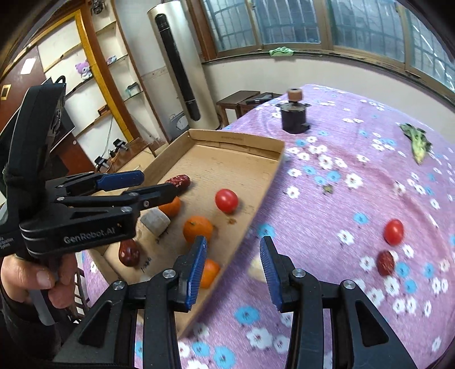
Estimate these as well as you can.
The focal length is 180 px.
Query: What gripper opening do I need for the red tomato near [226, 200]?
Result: 3.1cm
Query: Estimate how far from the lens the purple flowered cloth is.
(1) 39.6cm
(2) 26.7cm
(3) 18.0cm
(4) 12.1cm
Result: 2
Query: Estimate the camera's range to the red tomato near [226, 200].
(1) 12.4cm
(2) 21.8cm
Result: 2
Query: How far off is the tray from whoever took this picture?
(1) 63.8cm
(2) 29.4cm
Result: 2
